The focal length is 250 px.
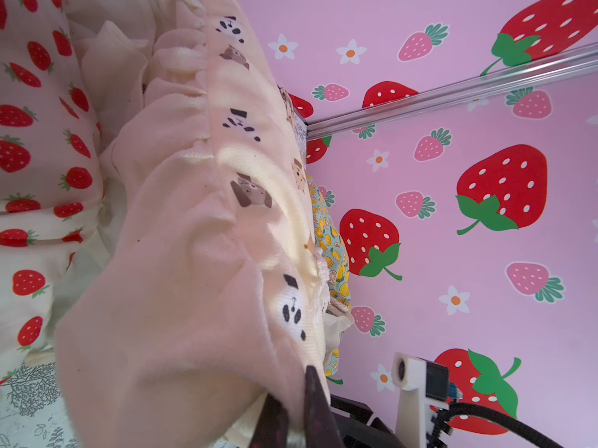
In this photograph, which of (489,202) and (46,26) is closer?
(46,26)

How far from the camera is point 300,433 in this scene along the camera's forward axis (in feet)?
0.228

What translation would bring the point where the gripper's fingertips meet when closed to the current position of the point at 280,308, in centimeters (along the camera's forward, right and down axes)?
(0.1, -0.8, -2.2)

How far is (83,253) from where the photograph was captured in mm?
208

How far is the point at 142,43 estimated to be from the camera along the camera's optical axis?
22.0cm

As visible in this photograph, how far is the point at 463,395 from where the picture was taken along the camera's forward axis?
539 mm

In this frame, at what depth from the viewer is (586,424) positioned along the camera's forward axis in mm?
448

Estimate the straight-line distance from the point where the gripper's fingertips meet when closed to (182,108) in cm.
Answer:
17.6

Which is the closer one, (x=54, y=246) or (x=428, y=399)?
(x=54, y=246)

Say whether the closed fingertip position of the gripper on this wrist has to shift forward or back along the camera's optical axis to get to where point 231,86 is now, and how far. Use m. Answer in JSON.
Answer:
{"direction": "forward", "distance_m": 0.108}

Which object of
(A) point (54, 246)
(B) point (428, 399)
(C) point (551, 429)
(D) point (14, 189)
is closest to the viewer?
(D) point (14, 189)

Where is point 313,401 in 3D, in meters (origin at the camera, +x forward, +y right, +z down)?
(0.072, 0.004, 0.049)

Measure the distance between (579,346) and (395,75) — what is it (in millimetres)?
635

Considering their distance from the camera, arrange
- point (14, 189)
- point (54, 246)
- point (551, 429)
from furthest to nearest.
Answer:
1. point (551, 429)
2. point (54, 246)
3. point (14, 189)

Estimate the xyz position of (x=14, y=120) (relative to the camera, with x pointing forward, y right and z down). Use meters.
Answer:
(0.152, -0.170, -0.058)

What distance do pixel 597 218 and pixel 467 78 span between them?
373 mm

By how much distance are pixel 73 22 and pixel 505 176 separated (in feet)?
2.440

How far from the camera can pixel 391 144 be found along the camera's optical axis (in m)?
0.689

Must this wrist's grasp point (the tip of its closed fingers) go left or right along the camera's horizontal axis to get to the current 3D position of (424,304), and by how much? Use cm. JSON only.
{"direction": "right", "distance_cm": 30.3}

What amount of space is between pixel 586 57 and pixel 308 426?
0.805 metres

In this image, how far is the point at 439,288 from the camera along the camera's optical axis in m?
0.590

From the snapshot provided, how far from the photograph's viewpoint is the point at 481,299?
1.799 ft

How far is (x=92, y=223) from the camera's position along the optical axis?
8.02 inches

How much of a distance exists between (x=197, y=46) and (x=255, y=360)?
23.4 cm

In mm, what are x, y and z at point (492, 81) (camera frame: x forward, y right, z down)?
(576, 440, -303)

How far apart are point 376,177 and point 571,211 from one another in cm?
39.7
